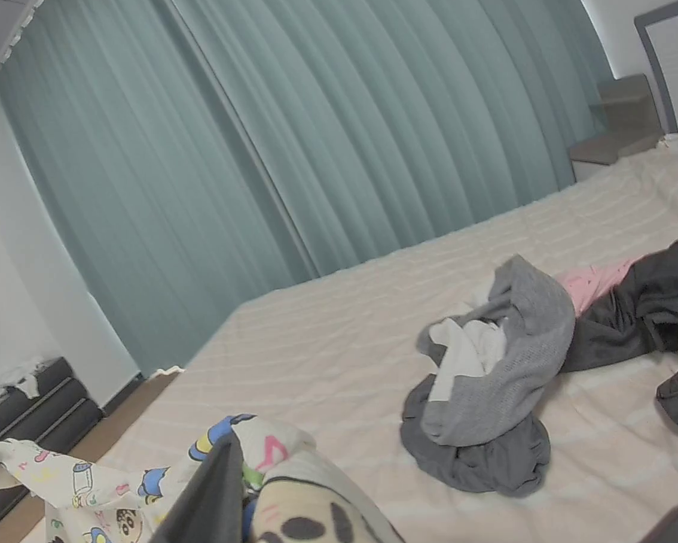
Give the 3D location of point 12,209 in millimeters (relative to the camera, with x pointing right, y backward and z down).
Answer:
(-2162, -1303, -447)

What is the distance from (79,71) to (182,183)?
105.3 centimetres

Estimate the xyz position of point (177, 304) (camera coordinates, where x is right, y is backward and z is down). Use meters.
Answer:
(-0.983, -1.727, 0.209)

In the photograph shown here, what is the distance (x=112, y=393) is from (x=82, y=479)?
2243 millimetres

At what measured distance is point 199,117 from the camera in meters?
1.302

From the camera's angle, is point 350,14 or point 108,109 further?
point 108,109

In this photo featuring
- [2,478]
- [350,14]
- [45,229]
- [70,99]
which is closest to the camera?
[2,478]

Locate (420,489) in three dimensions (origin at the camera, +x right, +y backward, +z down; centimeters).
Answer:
(11.3, -33.7, 25.7)

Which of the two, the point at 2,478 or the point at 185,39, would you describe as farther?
the point at 185,39

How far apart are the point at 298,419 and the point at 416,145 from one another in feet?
3.808

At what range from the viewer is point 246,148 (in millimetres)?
1344

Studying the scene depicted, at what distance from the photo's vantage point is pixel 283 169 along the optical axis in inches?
53.78

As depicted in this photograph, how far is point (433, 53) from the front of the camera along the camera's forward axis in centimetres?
113.9

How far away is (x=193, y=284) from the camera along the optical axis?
5.429ft

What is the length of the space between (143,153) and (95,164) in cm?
40.4

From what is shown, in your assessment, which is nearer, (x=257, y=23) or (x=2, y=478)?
(x=2, y=478)

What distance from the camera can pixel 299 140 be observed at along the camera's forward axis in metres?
1.312

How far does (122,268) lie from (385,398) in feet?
6.211

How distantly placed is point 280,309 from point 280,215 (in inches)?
20.58

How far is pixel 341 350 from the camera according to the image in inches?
28.15

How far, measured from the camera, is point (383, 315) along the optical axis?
792mm

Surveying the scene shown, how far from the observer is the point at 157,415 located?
69.6 cm

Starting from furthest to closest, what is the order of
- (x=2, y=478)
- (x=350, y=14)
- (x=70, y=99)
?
(x=70, y=99), (x=350, y=14), (x=2, y=478)
